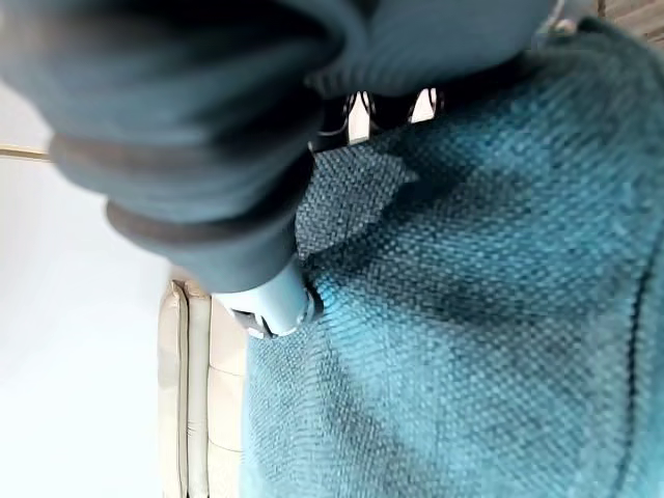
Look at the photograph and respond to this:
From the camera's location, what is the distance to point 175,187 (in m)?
0.055

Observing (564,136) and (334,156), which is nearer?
(564,136)

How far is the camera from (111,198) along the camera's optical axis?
0.197ft

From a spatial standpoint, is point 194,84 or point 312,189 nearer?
point 194,84

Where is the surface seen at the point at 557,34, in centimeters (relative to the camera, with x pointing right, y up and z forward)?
(5.9, 5.7, 8.1)

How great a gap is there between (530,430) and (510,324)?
0.096ft

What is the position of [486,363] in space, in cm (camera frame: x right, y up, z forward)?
(4.9, -2.8, 9.6)

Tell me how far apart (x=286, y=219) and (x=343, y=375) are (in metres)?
0.063

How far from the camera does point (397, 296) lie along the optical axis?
0.103 meters

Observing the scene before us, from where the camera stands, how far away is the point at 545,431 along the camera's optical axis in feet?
0.293

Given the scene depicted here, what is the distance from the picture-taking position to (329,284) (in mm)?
110

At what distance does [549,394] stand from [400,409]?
4.1 centimetres

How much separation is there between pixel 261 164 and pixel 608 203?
83 millimetres

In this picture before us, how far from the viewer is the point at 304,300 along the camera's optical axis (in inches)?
4.15

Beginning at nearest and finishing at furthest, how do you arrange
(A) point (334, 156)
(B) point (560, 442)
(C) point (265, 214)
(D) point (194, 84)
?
(D) point (194, 84), (C) point (265, 214), (B) point (560, 442), (A) point (334, 156)

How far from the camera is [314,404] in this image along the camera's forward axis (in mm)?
118

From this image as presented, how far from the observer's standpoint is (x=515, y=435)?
0.093 meters

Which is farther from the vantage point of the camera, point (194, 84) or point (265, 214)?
point (265, 214)

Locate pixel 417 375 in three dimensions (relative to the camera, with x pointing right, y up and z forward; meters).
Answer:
(0.031, -0.034, 0.104)

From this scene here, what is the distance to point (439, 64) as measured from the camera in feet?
0.239

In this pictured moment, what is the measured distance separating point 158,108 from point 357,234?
7.4 cm

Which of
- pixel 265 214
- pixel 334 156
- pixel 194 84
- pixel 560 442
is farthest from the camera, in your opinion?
pixel 334 156
